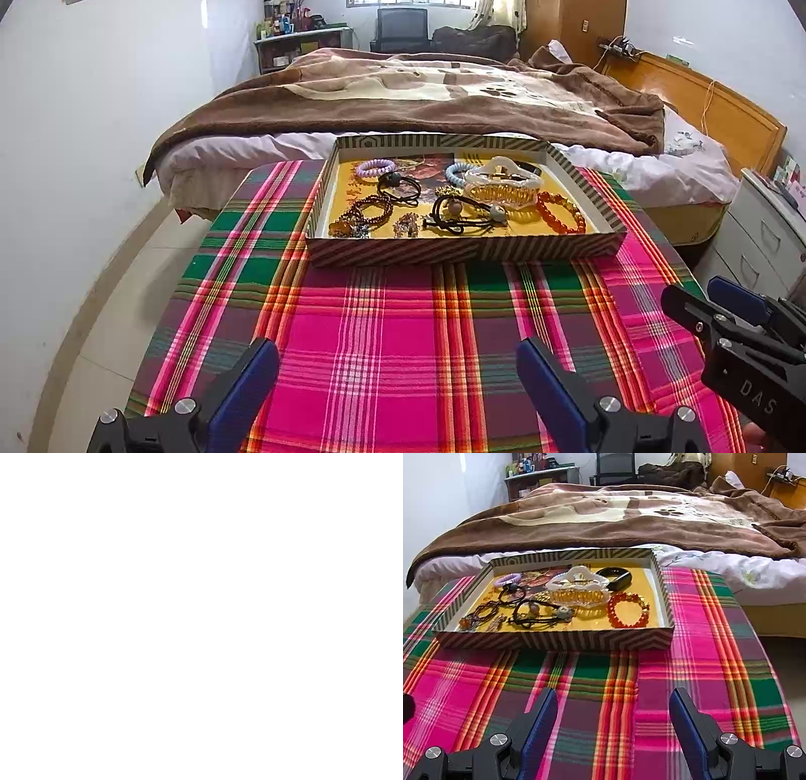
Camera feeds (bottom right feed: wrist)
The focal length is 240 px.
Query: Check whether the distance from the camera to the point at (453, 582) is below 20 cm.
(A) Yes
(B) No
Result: B
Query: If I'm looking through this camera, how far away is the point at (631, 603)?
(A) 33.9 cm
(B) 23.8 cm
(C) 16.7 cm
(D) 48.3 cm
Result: A
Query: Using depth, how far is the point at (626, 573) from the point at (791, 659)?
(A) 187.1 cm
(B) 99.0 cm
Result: B
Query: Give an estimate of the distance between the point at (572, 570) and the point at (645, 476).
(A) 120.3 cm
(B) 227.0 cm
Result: B
